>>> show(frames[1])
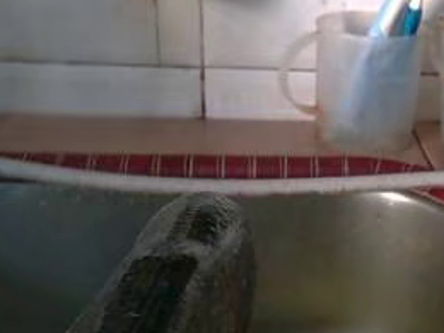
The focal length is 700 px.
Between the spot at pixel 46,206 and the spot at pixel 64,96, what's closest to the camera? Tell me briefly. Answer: Should be the spot at pixel 46,206.
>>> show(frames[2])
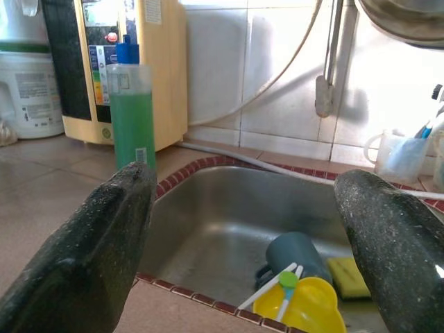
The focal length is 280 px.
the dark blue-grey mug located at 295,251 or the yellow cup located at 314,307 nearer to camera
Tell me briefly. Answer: Pretty sure it's the yellow cup.
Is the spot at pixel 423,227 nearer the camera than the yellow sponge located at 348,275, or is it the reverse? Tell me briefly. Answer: The spot at pixel 423,227, by the look of it.
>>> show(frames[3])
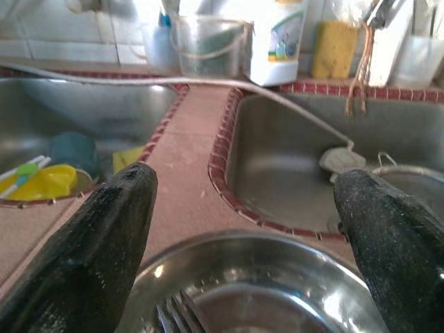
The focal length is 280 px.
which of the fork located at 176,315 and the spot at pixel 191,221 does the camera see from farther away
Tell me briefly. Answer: The spot at pixel 191,221, I'd say.
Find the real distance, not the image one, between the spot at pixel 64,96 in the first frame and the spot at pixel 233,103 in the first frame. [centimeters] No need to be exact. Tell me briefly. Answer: About 11 centimeters, straight-line.
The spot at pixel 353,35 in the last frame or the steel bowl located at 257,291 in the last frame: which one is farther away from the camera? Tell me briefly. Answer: The spot at pixel 353,35 in the last frame is deeper.
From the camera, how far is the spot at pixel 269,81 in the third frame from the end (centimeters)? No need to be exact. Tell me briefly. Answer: About 48 centimeters from the camera.
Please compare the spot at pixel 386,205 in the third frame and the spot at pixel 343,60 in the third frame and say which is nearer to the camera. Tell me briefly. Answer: Looks like the spot at pixel 386,205 in the third frame.
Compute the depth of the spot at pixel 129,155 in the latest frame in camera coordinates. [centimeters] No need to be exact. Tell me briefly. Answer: I'd say 51 centimeters.
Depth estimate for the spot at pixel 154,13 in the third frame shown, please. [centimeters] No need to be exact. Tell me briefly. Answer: The camera is 51 centimeters from the spot at pixel 154,13 in the third frame shown.
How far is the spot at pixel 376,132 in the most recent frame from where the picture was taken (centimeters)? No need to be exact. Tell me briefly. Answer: Looks like 49 centimeters.
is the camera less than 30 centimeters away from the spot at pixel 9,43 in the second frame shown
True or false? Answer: False
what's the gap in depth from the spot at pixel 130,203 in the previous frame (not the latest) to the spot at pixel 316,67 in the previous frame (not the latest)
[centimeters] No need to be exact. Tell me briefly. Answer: That's about 44 centimeters.
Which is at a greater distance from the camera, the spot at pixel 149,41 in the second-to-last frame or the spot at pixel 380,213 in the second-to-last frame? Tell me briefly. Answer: The spot at pixel 149,41 in the second-to-last frame is more distant.
